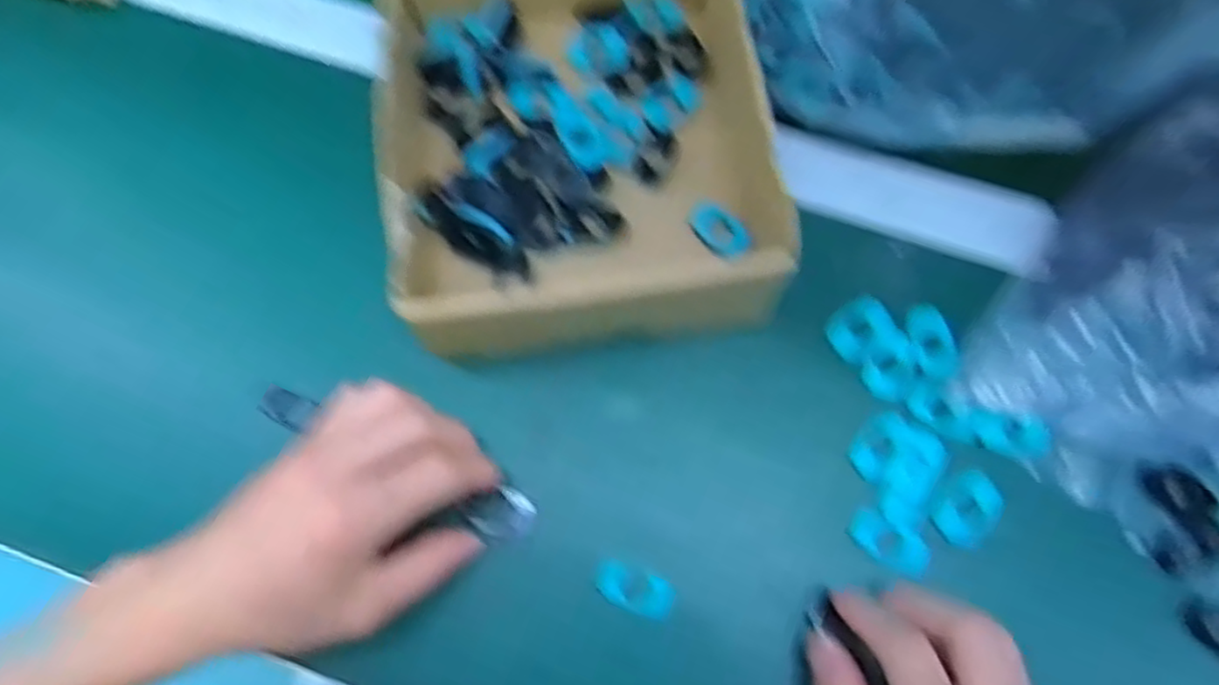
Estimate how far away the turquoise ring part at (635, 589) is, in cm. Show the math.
Opposite edges: (596, 575), (673, 604)
Actual span: about 3.7 cm
Span in pixels = sqrt((673 - 596)^2 + (604 - 575)^2) = 82 px
Focal length: about 690 px
Depth = focal length * actual span / span in pixels = 690 * 3.7 / 82 = 31.1 cm
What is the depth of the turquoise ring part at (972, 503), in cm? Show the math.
Opposite edges: (993, 483), (942, 537)
Actual span: about 3.5 cm
Span in pixels = sqrt((993 - 942)^2 + (537 - 483)^2) = 74 px
Depth = focal length * actual span / span in pixels = 690 * 3.5 / 74 = 32.6 cm
